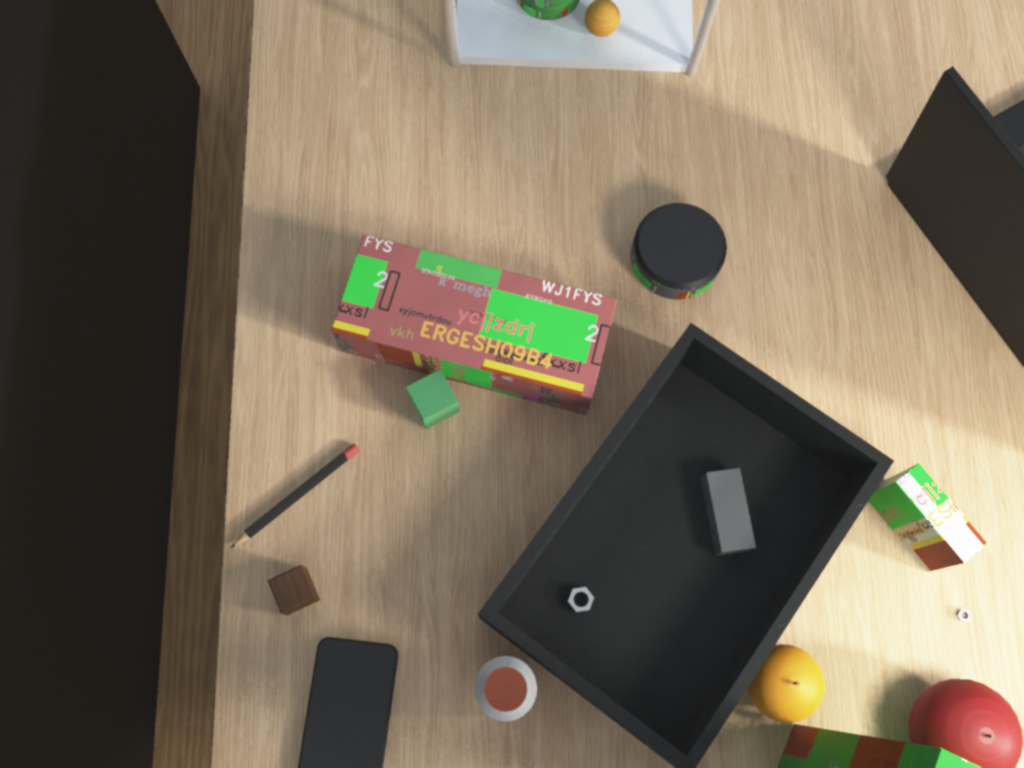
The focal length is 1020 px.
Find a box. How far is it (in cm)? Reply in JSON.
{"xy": [474, 324], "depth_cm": 88.0}
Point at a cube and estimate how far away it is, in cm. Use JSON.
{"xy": [433, 399], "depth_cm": 88.8}
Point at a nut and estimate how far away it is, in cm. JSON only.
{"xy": [586, 593], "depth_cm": 86.5}
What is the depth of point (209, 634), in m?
1.494
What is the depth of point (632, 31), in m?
1.016
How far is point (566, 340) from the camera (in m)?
0.877
